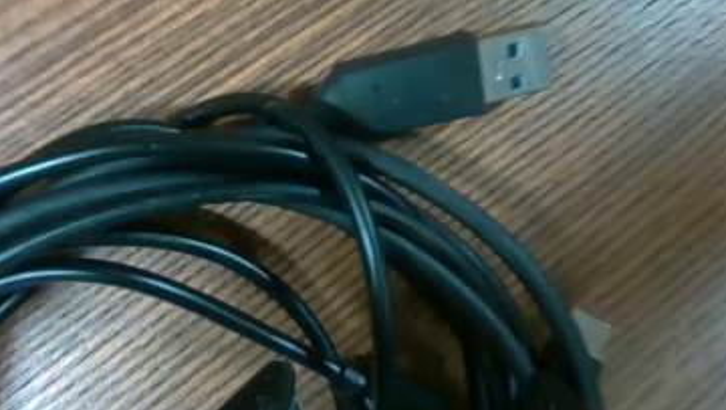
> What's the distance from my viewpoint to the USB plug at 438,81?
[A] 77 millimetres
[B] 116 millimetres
B
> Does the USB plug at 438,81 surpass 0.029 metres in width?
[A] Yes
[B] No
B
